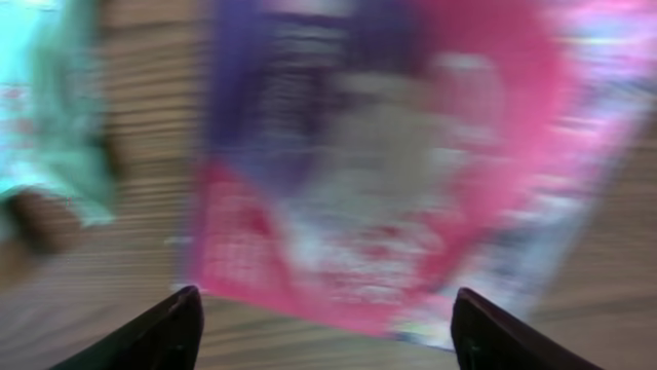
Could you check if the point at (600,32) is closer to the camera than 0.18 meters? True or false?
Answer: True
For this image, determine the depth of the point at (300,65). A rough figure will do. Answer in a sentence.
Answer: Judging by eye, the point at (300,65) is 0.14 meters from the camera.
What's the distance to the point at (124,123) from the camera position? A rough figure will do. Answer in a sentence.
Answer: From the lens, the point at (124,123) is about 0.16 meters away.
